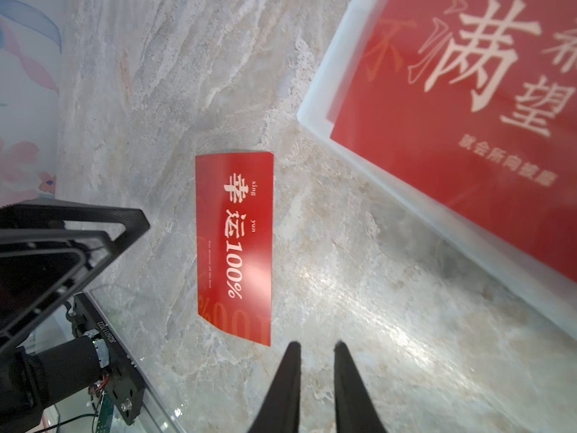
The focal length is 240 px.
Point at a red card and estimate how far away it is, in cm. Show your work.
Location: (234, 178)
Endpoints: (234, 153), (234, 335)
Span in pixels = 335 - 153 = 182 px
Actual span: about 14.6 cm
Depth = focal length * actual span / span in pixels = 240 * 14.6 / 182 = 19.3 cm
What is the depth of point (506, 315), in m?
0.12
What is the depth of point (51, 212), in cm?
16.0
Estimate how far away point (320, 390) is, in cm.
17.7
